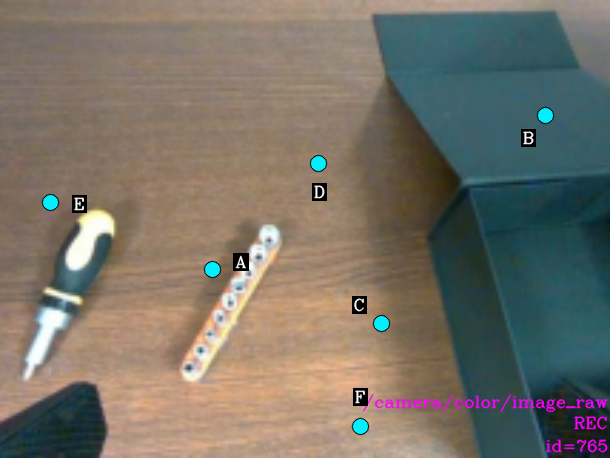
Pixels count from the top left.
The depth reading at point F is 31.2 cm.
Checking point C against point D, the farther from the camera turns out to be point D.
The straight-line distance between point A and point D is 12.5 cm.
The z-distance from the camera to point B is 37.7 cm.
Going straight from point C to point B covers 21.7 cm.
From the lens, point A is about 35.3 cm away.
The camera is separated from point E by 36.8 cm.
